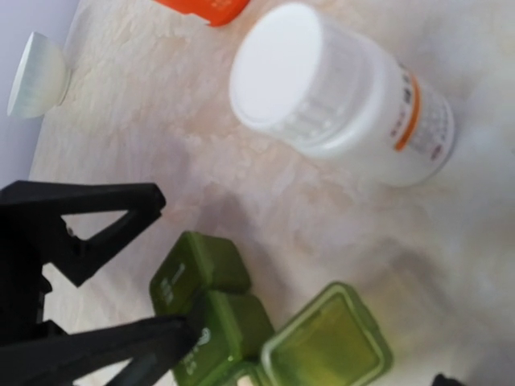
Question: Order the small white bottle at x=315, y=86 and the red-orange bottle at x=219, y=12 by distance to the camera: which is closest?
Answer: small white bottle

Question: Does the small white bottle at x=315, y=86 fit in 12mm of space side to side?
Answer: no

